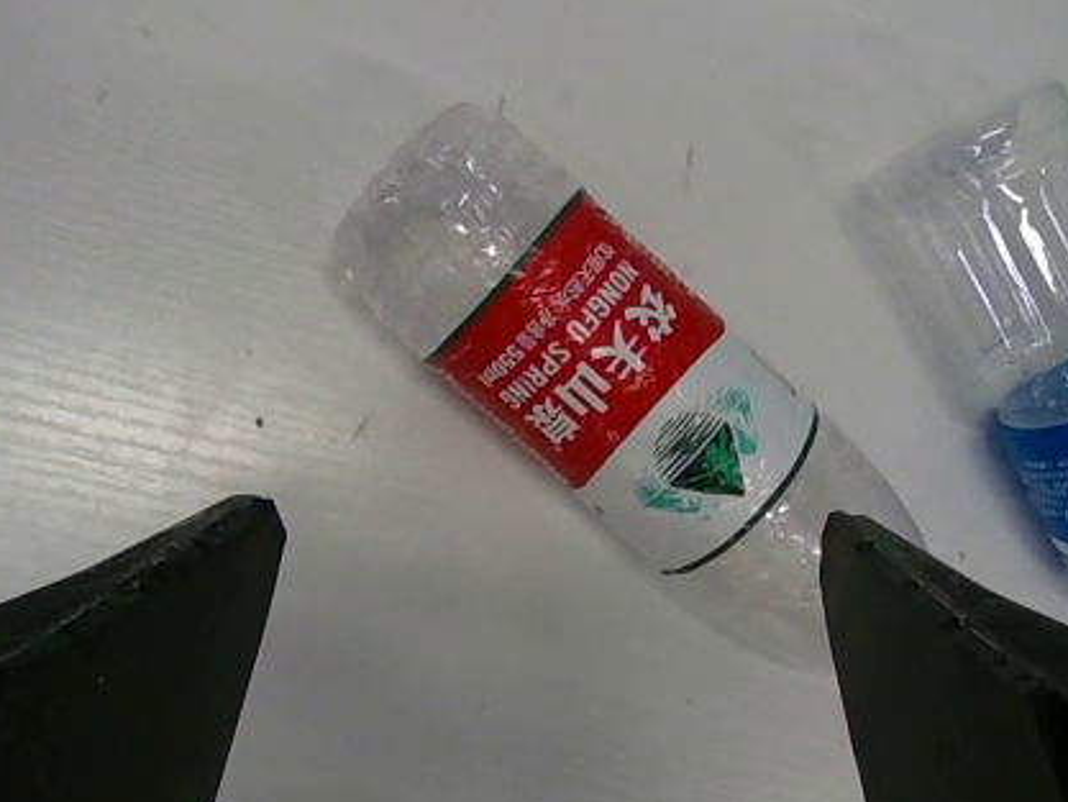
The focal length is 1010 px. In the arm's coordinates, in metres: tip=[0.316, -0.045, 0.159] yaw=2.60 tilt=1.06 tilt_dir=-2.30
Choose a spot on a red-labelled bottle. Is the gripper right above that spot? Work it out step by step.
Red-labelled bottle: at (585, 395)
Going straight down, the gripper lands at: (397, 546)
Offset right in the image ≈ 0.035 m
Offset up in the image ≈ 0.035 m
Image right, in the arm's axes = (cos(yaw), sin(yaw)) = (cos(2.60), sin(2.60)) = (-0.857, 0.516)
Image up, in the arm's axes = (-sin(yaw), cos(yaw)) = (-0.516, -0.857)
Move = offset right · image right + offset up · image up = 0.035 · (-0.857, 0.516) + 0.035 · (-0.516, -0.857) = (-0.048, -0.012) m
Goal = tip + move = (0.316, -0.045) + (-0.048, -0.012) = (0.268, -0.057) m
Distance to move = √((-0.048)² + (-0.012)²) = 0.049 m
Lined up (within 0.02 m)? 0.049 ≥ 0.02, so no
